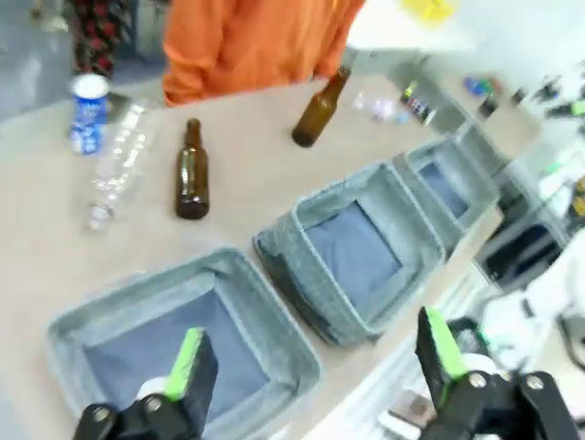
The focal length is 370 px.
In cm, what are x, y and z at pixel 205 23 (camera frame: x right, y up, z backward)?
(-18.1, 40.8, -69.3)

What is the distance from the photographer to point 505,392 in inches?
3.35

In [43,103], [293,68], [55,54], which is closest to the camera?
[293,68]

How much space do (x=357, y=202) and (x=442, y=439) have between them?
0.669 m

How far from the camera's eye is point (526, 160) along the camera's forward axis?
69.75 inches

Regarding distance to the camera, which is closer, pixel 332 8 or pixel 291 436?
pixel 291 436

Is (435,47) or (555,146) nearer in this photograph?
(435,47)

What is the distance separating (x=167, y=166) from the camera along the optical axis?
1.986 ft

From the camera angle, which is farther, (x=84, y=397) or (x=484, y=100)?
(x=484, y=100)

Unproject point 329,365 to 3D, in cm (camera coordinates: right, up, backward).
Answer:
(5.5, -22.0, -53.7)

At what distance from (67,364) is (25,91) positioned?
186.0 cm

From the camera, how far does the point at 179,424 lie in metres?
0.085

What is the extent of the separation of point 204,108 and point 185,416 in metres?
0.702

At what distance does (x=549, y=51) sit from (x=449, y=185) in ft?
8.354

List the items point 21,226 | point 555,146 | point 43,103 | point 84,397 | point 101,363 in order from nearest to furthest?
point 84,397 < point 101,363 < point 21,226 < point 43,103 < point 555,146

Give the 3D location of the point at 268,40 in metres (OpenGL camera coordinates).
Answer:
(-0.053, 0.390, -0.755)

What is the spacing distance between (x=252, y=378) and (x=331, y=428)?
25.5 cm

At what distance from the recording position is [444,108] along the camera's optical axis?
5.649ft

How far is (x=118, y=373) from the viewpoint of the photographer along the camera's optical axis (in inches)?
15.84

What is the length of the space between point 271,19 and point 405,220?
0.497 metres

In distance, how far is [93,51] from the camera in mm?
1274

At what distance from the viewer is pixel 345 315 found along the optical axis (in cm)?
49.5

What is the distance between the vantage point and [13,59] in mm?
1596
